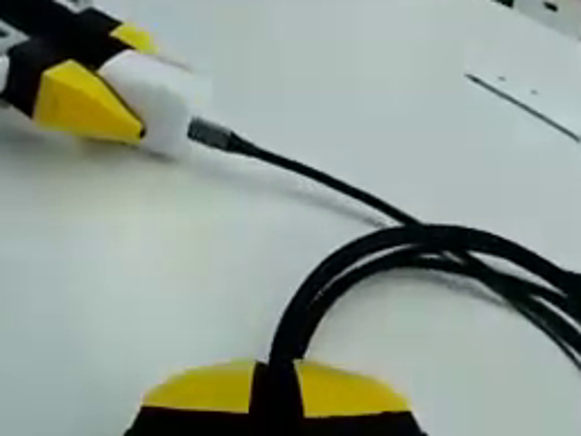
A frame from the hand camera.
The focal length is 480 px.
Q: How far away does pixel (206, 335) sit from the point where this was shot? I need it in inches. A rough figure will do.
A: approx. 6in
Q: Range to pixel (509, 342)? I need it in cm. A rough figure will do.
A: approx. 16cm
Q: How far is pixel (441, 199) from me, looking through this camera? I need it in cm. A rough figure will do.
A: approx. 23cm
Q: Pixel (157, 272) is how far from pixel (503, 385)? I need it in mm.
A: approx. 127mm
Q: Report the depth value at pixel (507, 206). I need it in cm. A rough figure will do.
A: approx. 24cm
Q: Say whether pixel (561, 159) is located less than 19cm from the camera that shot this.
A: no
